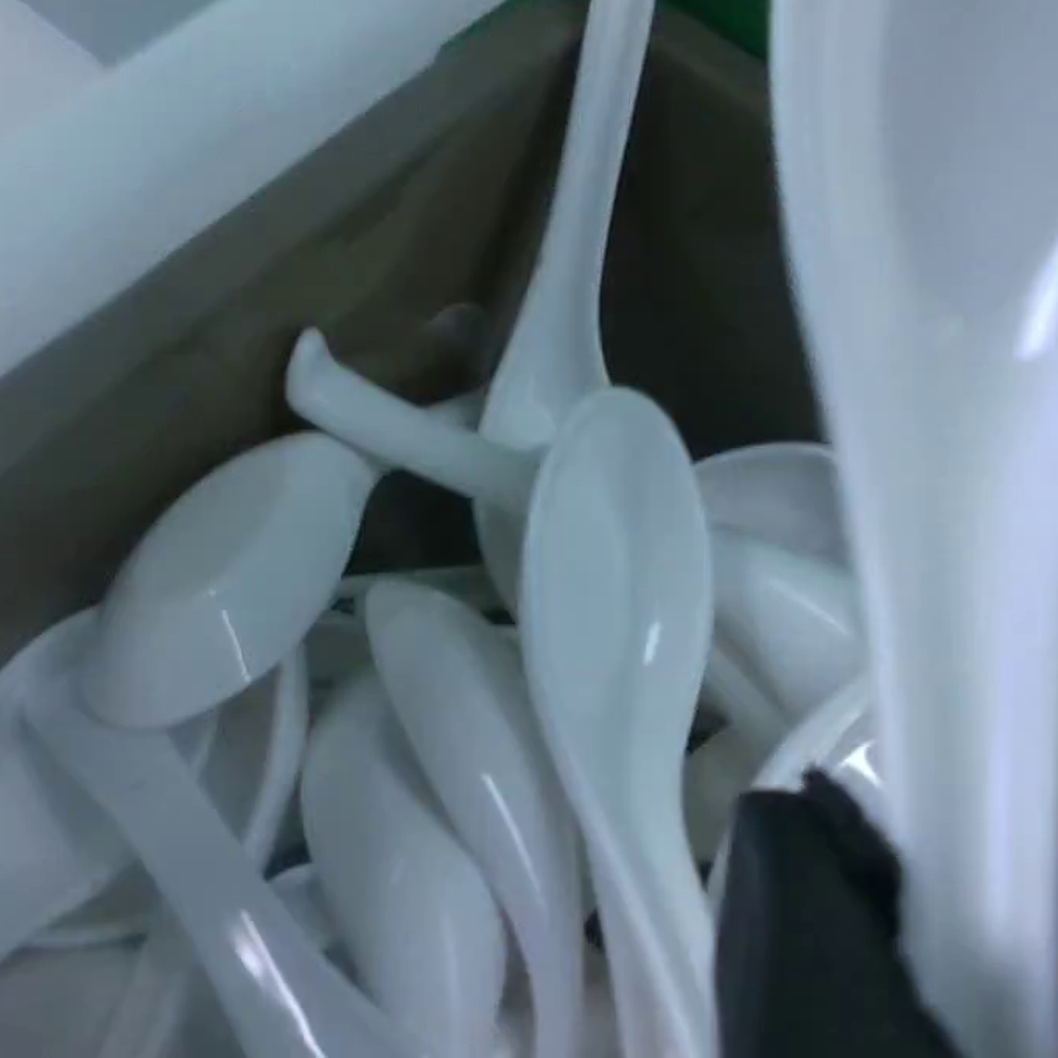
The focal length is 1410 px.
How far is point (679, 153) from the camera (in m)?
0.326
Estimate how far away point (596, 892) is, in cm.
22.7
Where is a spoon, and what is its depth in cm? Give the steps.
Location: (448, 663)
Edges: (415, 585), (582, 987)
Size in pixels = sqrt((582 - 415)^2 + (987 - 585)^2) = 435 px
Real size ≈ 7.5 cm
Distance = focal length * real size / size in pixels = 1410 * 7.5 / 435 = 24.3 cm
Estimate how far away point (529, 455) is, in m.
0.274
